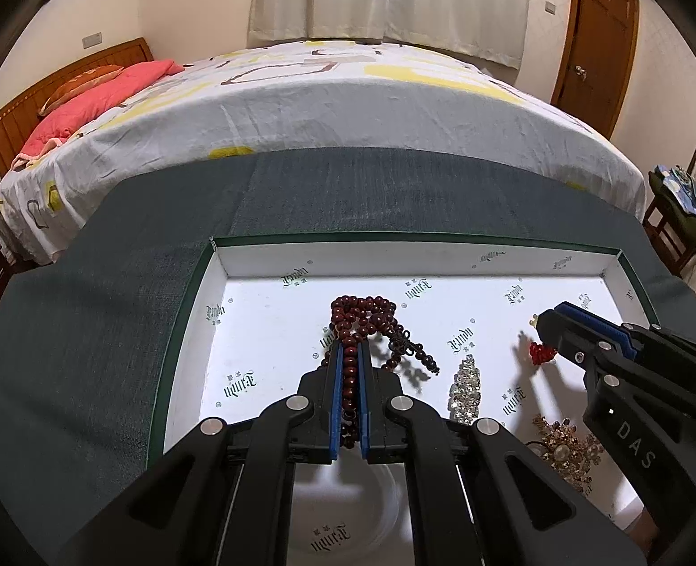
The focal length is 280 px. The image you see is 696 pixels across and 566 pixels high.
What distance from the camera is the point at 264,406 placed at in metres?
0.125

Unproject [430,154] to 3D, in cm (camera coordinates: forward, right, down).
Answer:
(32.1, 10.8, -16.8)

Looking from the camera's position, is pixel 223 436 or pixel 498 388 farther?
pixel 498 388

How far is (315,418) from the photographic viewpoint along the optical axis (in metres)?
0.073

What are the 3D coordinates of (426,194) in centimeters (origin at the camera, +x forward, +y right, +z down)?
(27.0, 8.2, -9.2)

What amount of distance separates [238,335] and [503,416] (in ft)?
0.511

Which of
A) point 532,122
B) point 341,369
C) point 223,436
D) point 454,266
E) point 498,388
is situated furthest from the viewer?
point 532,122

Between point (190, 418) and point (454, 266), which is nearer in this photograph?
point (190, 418)

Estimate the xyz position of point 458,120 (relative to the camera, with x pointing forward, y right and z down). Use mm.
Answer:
(307, 151, -222)

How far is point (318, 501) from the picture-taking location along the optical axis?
0.315ft

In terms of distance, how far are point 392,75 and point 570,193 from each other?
0.325 metres

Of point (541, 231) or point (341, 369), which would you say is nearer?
point (341, 369)

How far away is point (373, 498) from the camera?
0.097 m

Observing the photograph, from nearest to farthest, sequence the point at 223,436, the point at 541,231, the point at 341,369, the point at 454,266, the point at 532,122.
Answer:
the point at 223,436, the point at 341,369, the point at 454,266, the point at 541,231, the point at 532,122

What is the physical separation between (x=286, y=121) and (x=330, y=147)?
0.074m

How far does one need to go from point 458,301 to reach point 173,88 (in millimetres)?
800

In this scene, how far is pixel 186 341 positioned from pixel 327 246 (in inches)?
3.69

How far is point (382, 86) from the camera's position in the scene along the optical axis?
29.3cm

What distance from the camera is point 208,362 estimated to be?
0.136 meters

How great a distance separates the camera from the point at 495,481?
42 millimetres

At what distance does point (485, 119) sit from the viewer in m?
0.300

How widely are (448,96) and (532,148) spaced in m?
0.155

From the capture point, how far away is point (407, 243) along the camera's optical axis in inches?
6.14
